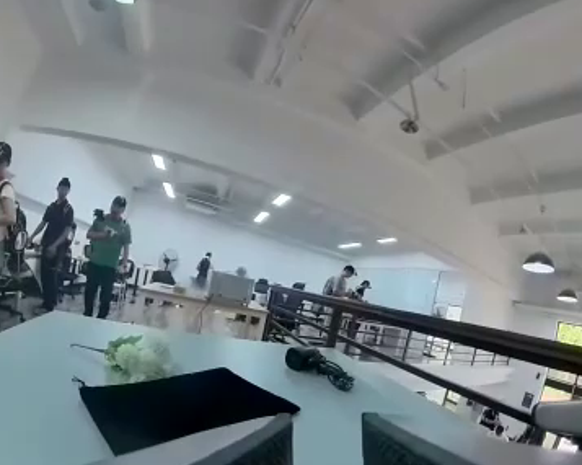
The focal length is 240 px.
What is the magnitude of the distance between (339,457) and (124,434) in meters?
0.324

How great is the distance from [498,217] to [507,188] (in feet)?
3.223

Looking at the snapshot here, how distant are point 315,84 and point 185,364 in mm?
3437

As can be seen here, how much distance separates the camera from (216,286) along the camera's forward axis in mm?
2166

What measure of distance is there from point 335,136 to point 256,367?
3226 millimetres

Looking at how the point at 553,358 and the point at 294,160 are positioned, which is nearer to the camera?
the point at 553,358

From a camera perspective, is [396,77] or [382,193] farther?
[382,193]

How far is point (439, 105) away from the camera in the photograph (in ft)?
9.349

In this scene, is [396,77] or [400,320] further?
[396,77]

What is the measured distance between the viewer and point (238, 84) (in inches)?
115.13

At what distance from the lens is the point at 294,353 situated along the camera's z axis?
686mm

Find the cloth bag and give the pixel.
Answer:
(185,405)

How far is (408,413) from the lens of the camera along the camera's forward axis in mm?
452

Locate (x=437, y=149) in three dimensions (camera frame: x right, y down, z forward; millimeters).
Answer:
(2247, -1433, 3545)

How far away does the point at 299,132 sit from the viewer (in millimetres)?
3124

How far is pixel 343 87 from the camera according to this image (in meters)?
3.088

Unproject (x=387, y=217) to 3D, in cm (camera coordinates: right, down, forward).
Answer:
(138.0, -25.4, 345.2)

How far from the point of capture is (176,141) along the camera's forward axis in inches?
103.30

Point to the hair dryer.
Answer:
[313, 364]
